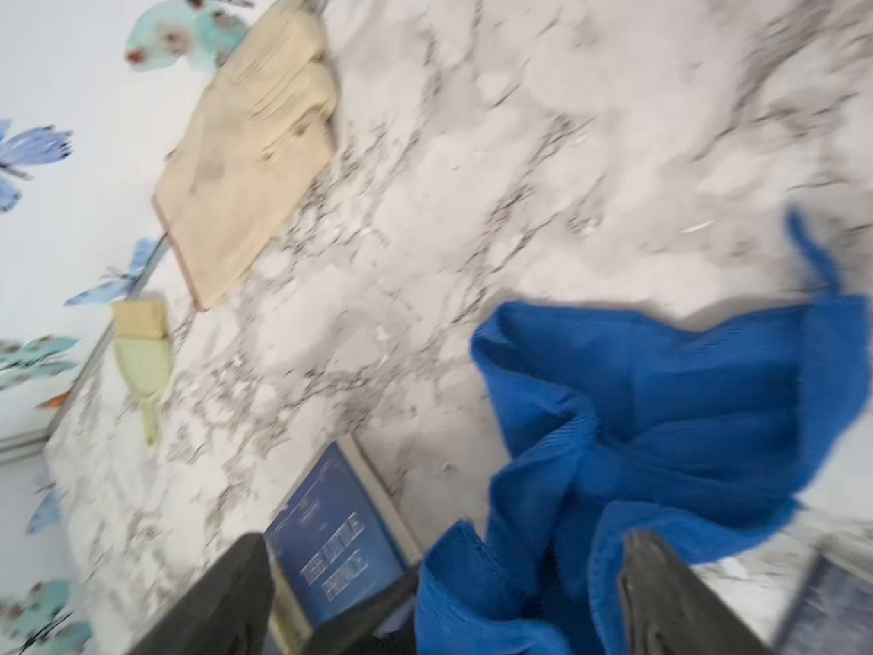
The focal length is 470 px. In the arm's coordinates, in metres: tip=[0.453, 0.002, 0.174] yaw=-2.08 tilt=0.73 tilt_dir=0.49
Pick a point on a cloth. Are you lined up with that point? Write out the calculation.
Cloth: pixel (664, 411)
Going straight down, the gripper lands at: (634, 389)
Offset right in the image ≈ 0.013 m
Offset up in the image ≈ -0.007 m
Image right, in the arm's axes = (cos(yaw), sin(yaw)) = (cos(-2.08), sin(-2.08)) = (-0.487, -0.873)
Image up, in the arm's axes = (-sin(yaw), cos(yaw)) = (0.873, -0.487)
Move = offset right × image right + offset up × image up = 0.013 × (-0.487, -0.873) + (-0.007) × (0.873, -0.487) = (-0.012, -0.008) m
New position = tip + move = (0.453, 0.002) + (-0.012, -0.008) = (0.441, -0.006) m
Length of the move = √((-0.012)² + (-0.008)²) = 0.014 m
Lined up (within 0.02 m)? 0.014 < 0.02, so yes
